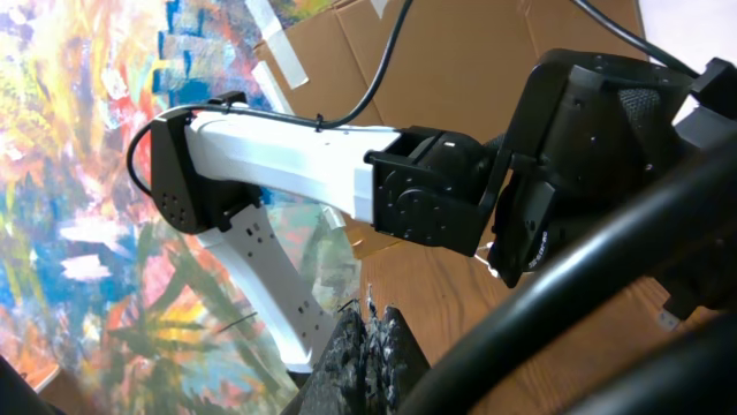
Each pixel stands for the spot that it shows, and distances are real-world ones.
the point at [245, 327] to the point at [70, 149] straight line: 0.70m
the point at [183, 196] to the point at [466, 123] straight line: 0.73m
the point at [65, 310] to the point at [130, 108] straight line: 0.73m
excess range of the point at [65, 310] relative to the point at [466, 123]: 0.29m
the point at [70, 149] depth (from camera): 0.99m
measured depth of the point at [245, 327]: 1.17m
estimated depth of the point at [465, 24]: 0.83m
